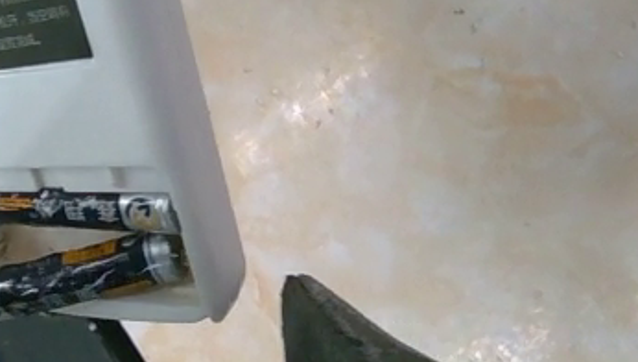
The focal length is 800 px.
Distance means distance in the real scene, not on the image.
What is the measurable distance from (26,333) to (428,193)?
0.188 metres

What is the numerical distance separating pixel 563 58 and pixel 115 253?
0.166 metres

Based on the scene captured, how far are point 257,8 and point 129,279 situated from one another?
0.541 ft

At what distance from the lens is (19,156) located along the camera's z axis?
0.118 m

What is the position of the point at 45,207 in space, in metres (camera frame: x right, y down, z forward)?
(-0.044, 0.004, 0.124)

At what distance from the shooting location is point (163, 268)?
12.5cm

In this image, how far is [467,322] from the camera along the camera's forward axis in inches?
10.90

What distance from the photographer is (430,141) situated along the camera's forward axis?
0.873 feet

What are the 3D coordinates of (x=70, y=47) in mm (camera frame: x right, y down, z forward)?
(-34, -18, 105)

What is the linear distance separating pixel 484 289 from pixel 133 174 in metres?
0.179

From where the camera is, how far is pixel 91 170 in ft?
0.382

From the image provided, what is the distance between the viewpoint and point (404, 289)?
28.1 centimetres

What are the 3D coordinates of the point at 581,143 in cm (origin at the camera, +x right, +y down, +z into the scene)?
(7.4, -1.1, 25.3)

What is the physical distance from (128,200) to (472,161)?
0.164 m

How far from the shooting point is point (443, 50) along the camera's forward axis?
259mm

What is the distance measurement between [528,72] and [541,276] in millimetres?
63

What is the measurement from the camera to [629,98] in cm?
24.7

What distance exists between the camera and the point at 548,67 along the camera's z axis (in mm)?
251
